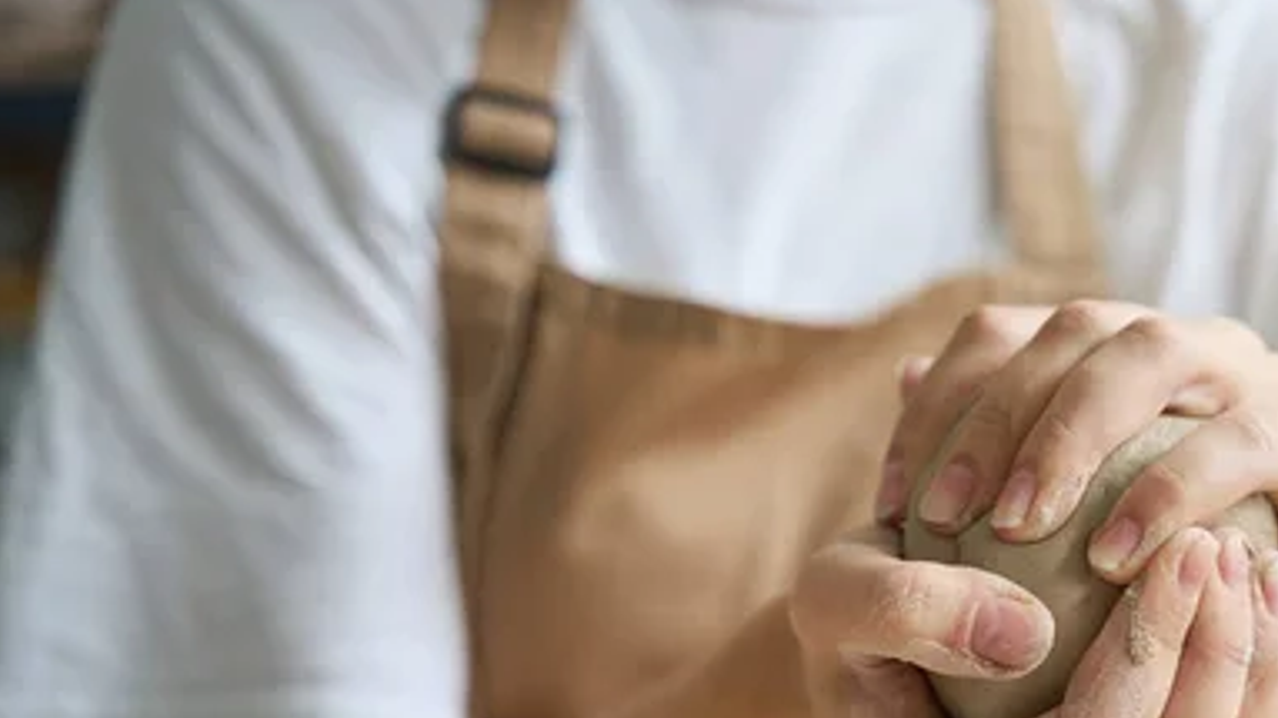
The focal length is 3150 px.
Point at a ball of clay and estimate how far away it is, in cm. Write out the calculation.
Pixel: (1059, 582)
Opposite edges: (935, 689), (1192, 425)
Apparent size = sqrt((1192 - 935)**2 + (689 - 425)**2) = 368 px
Actual size ~ 8.5 cm
Depth = focal length * actual size / apparent size = 3150 * 8.5 / 368 = 72.8 cm
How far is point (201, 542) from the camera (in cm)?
90.1
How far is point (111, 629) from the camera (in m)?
0.910
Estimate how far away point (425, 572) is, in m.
0.915
